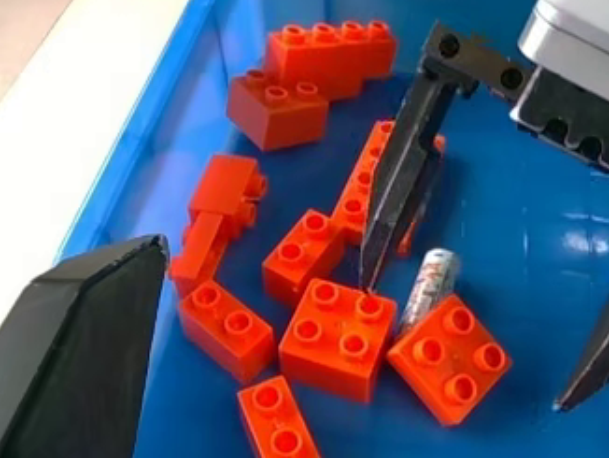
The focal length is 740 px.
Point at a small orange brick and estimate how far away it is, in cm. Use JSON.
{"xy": [286, 455], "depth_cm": 18.6}
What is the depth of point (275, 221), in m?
0.263
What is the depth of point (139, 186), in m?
0.209
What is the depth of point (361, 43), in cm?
29.9
